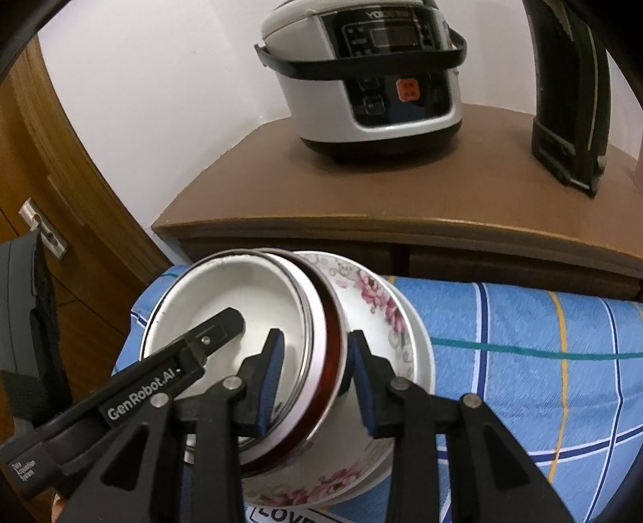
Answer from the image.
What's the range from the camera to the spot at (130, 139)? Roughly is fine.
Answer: around 10 inches
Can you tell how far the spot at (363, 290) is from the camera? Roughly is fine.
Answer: around 6 inches
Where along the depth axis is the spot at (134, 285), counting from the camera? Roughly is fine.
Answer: around 13 inches
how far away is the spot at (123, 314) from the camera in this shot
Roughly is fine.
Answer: around 18 inches
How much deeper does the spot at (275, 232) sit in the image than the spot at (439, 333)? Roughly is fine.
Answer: around 3 inches
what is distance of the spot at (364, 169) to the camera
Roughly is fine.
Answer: around 9 inches
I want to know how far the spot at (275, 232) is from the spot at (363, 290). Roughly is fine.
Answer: around 5 inches
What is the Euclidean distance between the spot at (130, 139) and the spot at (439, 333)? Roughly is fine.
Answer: around 18 inches
